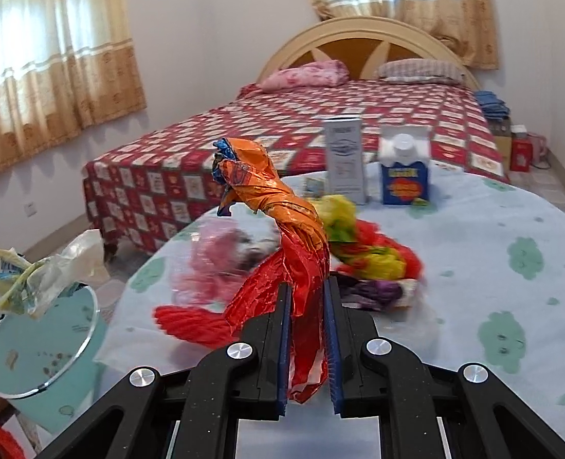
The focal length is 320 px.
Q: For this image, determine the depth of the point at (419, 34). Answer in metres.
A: 1.939 metres.
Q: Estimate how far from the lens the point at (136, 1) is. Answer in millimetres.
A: 2015 millimetres.
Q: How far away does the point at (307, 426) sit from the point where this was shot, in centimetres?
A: 18.9 centimetres.
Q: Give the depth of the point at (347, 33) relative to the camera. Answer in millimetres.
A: 2215 millimetres.
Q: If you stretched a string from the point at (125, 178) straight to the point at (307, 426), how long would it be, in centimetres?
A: 118.4 centimetres.
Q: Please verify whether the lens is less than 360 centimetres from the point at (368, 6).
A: Yes.
